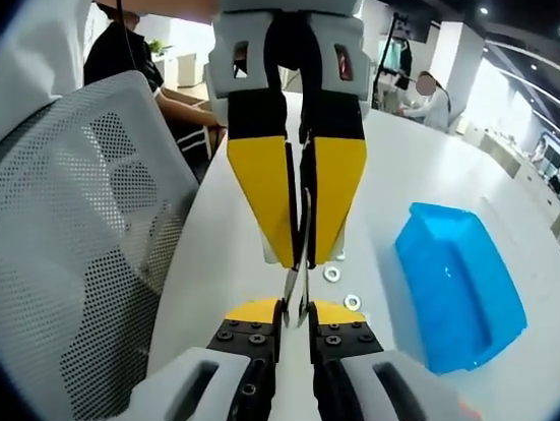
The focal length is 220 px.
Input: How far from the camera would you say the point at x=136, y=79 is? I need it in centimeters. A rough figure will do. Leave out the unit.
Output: 15
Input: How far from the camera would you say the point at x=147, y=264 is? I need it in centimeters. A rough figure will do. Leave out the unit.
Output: 17
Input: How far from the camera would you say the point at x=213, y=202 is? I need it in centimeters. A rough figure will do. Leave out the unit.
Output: 23
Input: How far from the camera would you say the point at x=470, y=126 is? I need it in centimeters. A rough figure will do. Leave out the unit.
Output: 201
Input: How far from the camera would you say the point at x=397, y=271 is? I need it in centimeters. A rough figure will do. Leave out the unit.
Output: 19
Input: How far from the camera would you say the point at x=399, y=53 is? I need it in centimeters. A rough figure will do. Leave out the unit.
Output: 126
